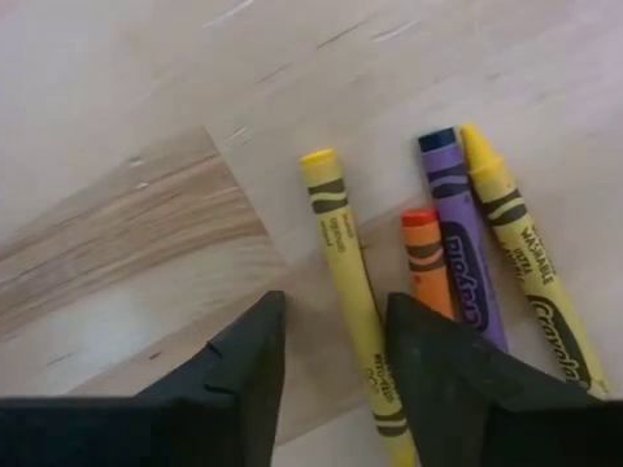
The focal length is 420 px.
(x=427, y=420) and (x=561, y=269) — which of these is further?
(x=561, y=269)

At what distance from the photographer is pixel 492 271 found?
0.340 ft

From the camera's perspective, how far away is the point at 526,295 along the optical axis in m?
0.102

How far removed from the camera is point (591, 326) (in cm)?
10.7

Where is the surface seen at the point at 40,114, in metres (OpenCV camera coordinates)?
(-0.065, -0.029, 0.099)

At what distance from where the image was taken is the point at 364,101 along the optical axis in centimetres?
9.8

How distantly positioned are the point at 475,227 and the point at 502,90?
32 mm

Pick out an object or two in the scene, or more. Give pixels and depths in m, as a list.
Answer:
- yellow crayon [347,279]: 0.101 m

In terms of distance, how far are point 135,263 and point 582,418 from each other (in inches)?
3.78

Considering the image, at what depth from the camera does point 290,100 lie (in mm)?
98

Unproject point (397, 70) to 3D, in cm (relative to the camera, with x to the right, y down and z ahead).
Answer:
(2.0, -3.7, 9.6)

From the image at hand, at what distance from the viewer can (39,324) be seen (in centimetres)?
10.9

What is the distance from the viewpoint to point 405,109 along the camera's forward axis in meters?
0.098

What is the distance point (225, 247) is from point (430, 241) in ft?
0.161

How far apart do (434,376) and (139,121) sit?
0.280ft

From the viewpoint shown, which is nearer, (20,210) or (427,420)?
(427,420)

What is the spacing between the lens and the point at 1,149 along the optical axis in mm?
100

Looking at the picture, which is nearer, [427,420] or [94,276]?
[427,420]
